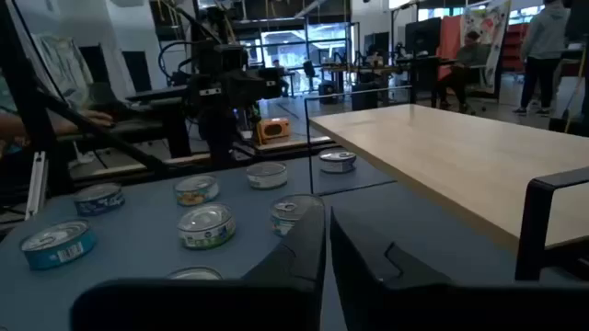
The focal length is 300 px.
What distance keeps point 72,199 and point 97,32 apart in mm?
4001

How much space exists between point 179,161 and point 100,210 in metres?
0.245

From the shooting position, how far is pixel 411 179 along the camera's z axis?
0.761ft

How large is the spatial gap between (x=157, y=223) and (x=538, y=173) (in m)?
0.515

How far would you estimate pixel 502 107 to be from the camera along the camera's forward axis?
3760 mm

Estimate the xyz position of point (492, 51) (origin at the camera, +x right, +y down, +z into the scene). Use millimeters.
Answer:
(2315, -1375, 3490)

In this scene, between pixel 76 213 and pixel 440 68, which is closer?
pixel 76 213

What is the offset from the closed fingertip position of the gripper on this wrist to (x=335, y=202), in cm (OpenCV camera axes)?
(5.7, 4.2, 41.2)

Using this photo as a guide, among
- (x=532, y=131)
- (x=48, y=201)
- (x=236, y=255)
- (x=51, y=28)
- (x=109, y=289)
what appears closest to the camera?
(x=109, y=289)

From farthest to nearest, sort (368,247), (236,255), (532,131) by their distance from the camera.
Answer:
(236,255), (532,131), (368,247)

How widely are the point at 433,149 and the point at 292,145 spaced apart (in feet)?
1.842

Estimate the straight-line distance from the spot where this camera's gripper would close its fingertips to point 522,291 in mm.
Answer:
77

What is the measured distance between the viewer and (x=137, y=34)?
3.799 metres

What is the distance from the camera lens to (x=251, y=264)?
0.380 m

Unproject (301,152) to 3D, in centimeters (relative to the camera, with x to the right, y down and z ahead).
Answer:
(1.2, -4.2, 78.6)

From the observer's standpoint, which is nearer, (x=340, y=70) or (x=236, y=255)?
(x=236, y=255)

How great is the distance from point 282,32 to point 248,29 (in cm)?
45.6

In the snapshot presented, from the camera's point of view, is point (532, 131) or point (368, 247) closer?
point (368, 247)

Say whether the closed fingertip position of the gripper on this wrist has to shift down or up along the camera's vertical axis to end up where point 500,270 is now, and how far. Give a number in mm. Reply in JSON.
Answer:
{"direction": "down", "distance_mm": 96}

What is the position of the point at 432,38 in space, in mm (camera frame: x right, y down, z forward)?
(1629, -1569, 3570)

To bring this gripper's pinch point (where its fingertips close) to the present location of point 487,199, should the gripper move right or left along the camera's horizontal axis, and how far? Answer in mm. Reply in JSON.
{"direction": "right", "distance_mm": 109}

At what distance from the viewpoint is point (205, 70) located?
0.605m

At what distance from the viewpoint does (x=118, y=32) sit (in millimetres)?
3730

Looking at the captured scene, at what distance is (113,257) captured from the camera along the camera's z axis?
42.1cm

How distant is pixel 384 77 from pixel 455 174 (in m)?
4.031

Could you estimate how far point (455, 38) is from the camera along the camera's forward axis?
3537mm

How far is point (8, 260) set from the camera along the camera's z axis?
1.443 feet
